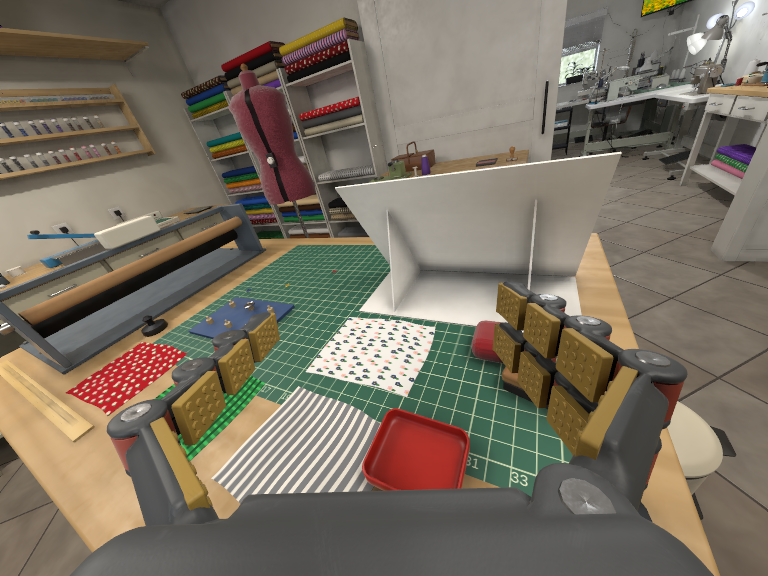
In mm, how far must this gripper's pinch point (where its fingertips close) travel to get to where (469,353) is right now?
332

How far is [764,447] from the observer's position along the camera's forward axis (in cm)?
93.0

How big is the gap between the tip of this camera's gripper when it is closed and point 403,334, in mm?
366

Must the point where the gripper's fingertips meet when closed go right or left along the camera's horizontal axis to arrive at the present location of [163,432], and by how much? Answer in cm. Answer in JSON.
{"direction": "left", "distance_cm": 6.6}

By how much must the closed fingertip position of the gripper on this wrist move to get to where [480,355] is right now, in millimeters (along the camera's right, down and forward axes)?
(148, 84, 256)

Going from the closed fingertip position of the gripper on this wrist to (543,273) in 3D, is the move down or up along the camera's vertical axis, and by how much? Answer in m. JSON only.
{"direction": "up", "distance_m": 0.051}

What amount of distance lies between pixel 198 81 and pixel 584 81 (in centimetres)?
580.7

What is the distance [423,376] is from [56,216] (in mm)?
2958

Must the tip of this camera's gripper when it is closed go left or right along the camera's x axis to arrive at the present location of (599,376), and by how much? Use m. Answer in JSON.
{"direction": "right", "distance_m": 0.068}

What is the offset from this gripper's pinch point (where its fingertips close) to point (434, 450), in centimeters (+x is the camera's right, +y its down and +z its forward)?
(6.1, 17.8, 16.6)

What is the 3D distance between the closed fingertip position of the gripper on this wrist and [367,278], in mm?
582

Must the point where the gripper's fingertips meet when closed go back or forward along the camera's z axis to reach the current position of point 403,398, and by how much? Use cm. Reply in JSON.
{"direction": "forward", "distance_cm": 24.1}

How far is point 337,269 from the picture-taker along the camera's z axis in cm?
83.3

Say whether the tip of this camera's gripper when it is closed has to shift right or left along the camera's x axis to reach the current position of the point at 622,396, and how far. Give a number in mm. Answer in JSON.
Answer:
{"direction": "right", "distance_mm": 59}

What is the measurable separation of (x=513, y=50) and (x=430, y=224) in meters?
1.765

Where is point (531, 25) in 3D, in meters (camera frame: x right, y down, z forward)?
(0.811, -1.444, 1.504)

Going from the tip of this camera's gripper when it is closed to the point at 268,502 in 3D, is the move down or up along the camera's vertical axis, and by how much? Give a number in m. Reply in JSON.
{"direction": "down", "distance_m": 0.019}

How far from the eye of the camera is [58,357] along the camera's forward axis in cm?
63.9

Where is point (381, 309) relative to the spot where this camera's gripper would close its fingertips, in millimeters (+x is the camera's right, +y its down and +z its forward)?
(-7, 27, 439)

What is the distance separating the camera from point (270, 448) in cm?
38.4
